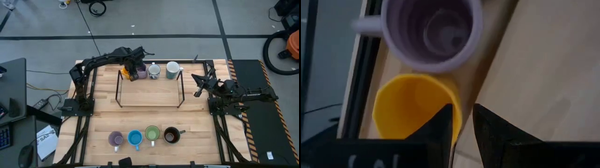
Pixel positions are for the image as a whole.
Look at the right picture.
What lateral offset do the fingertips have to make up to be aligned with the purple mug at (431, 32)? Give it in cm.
3.6 left
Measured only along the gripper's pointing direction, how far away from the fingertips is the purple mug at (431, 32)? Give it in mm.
114
